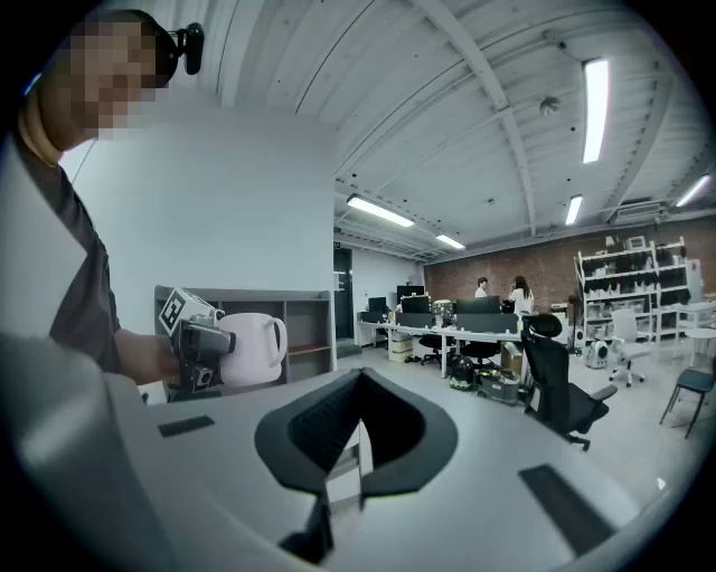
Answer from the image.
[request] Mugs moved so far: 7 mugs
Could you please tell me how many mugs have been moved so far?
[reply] 7 mugs
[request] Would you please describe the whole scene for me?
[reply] A person on the left, whose face is blurred out, holds a gripper device with a black-and-white square marker next to a pale mug. Behind them is a large room with desks, monitors, office chairs and a tall white shelving unit against a brick wall. Two people are visible in the distance, and bright strip lights hang from the white ceiling.
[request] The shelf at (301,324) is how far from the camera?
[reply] roughly 3.1 feet
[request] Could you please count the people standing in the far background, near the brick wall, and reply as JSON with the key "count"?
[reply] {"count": 2}
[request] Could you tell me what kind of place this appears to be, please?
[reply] It appears to be an open office or workshop space with desks and shelving.
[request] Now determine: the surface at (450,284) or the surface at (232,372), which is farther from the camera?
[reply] the surface at (450,284)
